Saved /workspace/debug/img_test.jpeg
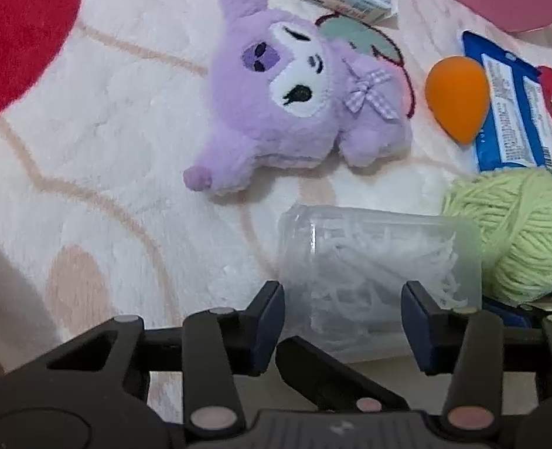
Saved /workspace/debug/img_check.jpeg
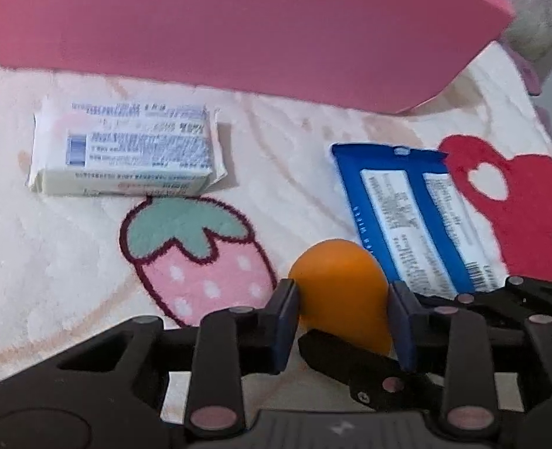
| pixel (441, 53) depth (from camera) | 233 millimetres |
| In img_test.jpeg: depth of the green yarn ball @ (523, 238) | 170 millimetres |
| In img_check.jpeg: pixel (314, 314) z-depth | 166 millimetres |
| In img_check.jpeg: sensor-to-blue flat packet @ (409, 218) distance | 228 millimetres |
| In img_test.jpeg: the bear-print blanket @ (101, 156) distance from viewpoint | 162 millimetres |
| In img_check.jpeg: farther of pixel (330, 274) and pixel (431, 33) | Pixel (431, 33) |
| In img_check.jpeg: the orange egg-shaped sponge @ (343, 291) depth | 161 millimetres |
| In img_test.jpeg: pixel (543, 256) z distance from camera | 166 millimetres |
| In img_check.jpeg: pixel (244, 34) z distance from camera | 202 millimetres |
